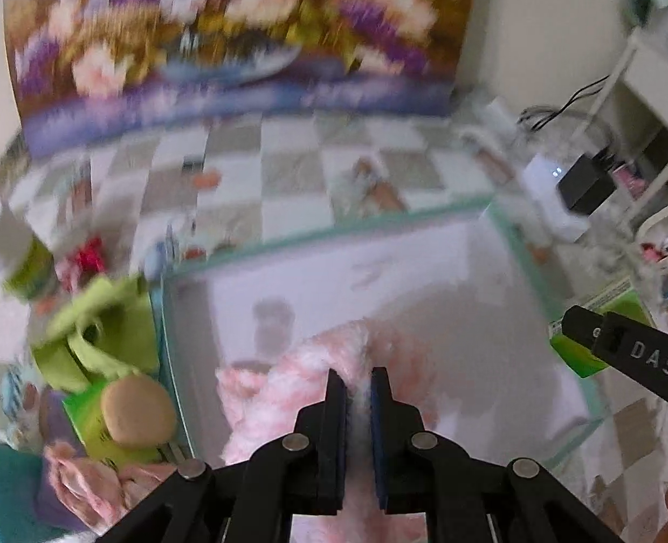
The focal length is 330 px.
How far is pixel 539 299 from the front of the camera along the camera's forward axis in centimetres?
25.3

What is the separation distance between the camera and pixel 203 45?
0.285 m

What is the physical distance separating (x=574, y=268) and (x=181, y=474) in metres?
0.393

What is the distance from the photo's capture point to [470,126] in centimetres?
40.3

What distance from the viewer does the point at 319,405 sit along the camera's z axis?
0.097 meters

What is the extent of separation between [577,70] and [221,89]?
58.1 centimetres

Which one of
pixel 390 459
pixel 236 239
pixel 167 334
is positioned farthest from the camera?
pixel 236 239

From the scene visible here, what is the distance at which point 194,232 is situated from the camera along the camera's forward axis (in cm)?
27.1

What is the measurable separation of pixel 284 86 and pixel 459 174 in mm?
226

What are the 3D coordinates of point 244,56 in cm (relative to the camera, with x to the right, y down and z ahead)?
(-10.3, -24.2, 30.7)

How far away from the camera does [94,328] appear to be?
0.526ft

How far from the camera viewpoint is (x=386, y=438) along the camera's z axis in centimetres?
8.0

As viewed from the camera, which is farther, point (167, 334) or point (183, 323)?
point (183, 323)

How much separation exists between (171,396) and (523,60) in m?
0.638

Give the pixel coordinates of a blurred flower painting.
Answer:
(246, 13)

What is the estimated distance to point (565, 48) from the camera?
36.0 cm

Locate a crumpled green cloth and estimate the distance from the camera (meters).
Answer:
(101, 337), 0.167 meters

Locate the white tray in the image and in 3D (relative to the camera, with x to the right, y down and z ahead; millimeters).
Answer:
[516,241], at (166, -30, 269)

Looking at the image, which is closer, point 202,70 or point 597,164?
point 597,164

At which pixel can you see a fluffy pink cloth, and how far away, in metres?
(295, 397), 0.123 metres

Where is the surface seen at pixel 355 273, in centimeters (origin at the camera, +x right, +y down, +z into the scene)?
(1.7, 0.1, 26.2)
